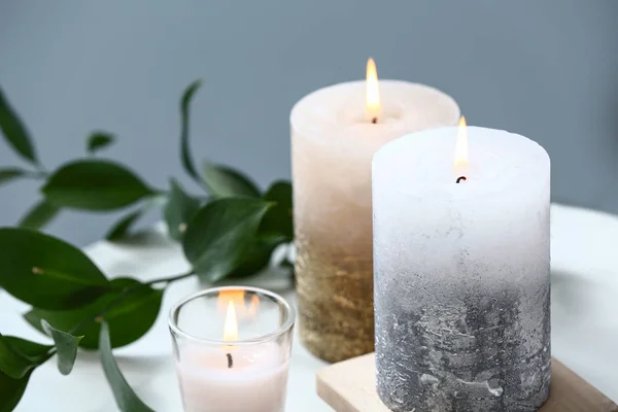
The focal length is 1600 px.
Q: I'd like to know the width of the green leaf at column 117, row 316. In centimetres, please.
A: 2.8 centimetres
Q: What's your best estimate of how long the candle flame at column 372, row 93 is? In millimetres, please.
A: 26 millimetres
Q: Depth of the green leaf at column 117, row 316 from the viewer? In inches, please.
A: 27.5 inches
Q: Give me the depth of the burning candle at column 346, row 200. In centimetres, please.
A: 65.4 centimetres
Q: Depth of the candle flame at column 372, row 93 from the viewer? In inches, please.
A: 26.1 inches
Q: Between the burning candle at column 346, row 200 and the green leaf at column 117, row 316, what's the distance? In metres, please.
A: 0.120 metres
